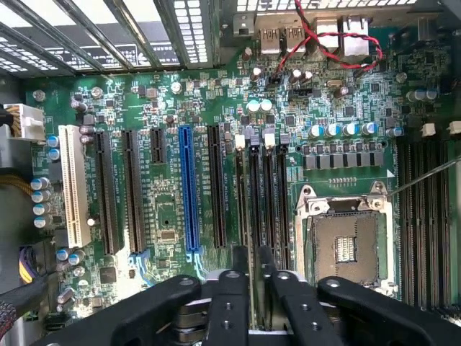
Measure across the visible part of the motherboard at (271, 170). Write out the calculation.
True size ≈ 26.8 cm
Edges: (39, 186), (398, 162)
Apparent size = √((398 − 39)² + (186 − 162)²) = 360 px
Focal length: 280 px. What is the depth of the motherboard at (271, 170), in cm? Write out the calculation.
Distance = focal length × true size / apparent size = 280 × 26.8 / 360 = 20.8 cm
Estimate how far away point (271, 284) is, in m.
0.108
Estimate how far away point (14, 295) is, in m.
0.148
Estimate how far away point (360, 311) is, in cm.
8.9
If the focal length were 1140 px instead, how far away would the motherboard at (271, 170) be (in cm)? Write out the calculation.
Distance = focal length × true size / apparent size = 1140 × 26.8 / 360 = 84.9 cm
